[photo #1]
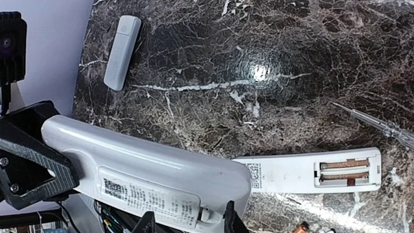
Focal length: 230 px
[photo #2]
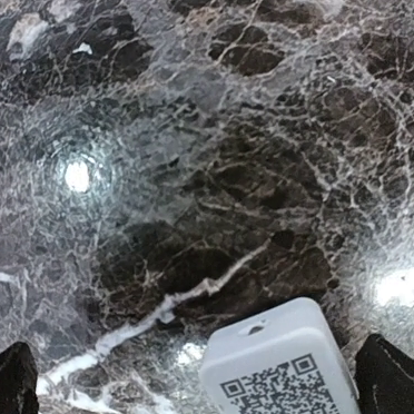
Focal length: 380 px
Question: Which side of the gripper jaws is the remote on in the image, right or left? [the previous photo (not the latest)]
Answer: left

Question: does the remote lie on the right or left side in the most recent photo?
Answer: right

